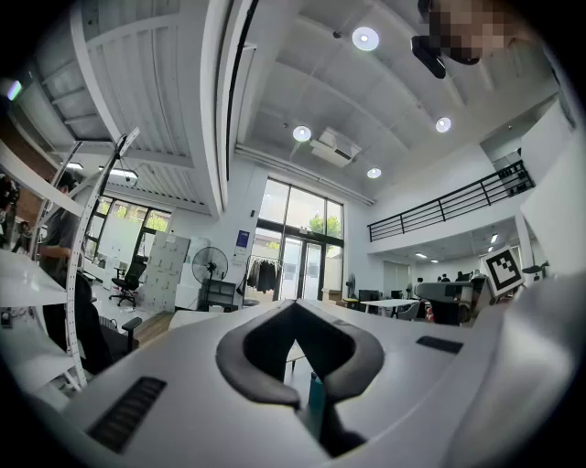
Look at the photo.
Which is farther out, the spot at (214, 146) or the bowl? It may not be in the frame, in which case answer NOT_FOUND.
NOT_FOUND
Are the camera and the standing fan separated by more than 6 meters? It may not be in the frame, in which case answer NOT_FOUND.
no
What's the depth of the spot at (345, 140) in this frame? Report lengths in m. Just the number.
3.76
